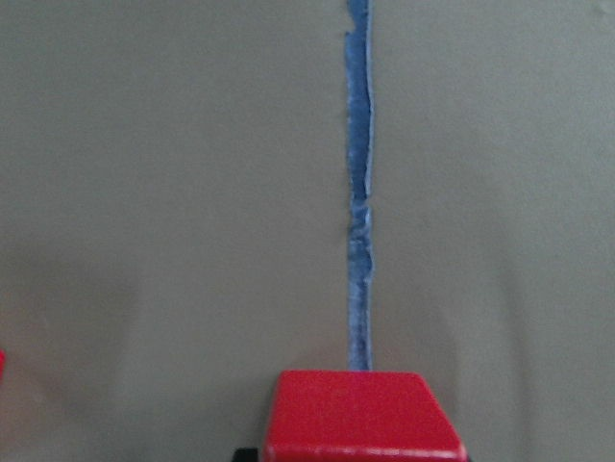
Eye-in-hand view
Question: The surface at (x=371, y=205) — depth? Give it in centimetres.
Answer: 15.5 centimetres

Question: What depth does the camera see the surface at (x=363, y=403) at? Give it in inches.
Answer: 5.0 inches

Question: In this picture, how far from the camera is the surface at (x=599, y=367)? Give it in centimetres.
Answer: 15.9 centimetres

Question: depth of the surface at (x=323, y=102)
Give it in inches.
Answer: 6.0 inches

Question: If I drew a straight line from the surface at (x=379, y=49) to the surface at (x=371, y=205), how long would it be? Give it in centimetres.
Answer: 5.3 centimetres

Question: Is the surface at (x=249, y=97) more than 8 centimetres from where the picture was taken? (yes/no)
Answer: Yes

